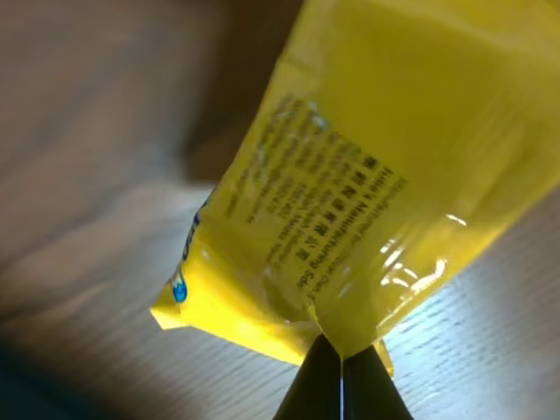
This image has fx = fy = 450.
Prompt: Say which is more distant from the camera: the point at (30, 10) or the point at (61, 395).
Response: the point at (61, 395)

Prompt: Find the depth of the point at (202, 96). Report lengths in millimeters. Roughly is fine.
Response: approximately 131 mm

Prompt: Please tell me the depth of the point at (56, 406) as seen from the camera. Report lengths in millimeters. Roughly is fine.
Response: approximately 180 mm

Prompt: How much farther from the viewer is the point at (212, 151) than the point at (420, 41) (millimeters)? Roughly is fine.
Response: approximately 47 mm

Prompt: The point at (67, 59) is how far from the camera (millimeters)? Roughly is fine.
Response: approximately 127 mm

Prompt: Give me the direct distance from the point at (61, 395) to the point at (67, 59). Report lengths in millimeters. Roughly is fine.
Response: approximately 129 mm

